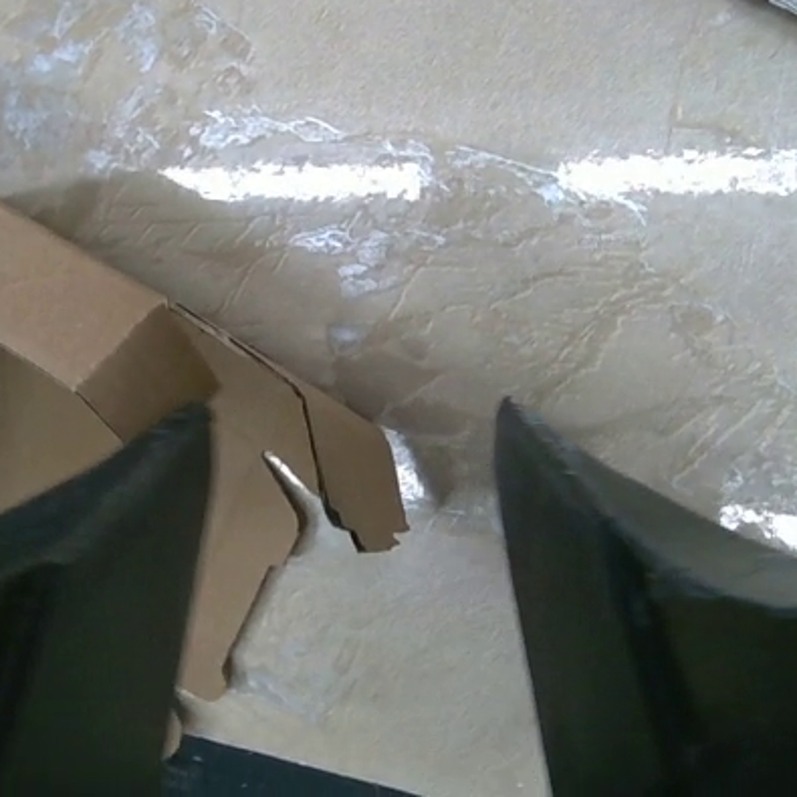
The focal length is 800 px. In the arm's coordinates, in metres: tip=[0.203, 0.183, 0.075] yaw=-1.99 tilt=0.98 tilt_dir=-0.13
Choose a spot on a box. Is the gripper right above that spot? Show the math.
Box: pixel (47, 358)
Spot straight below the gripper: (447, 403)
Error right in the image ≈ -0.046 m
Error up in the image ≈ 0.011 m
Image right, in the arm's axes = (cos(yaw), sin(yaw)) = (cos(-1.99), sin(-1.99)) = (-0.407, -0.913)
Image up, in the arm's axes = (-sin(yaw), cos(yaw)) = (0.913, -0.407)
Move = error right × image right + error up × image up = -0.046 × (-0.407, -0.913) + 0.011 × (0.913, -0.407) = (0.029, 0.038) m
Goal = tip + move = (0.203, 0.183) + (0.029, 0.038) = (0.232, 0.221) m
Distance to move = √(0.029² + 0.038²) = 0.048 m
Lined up (within 0.02 m)? 0.048 ≥ 0.02, so no
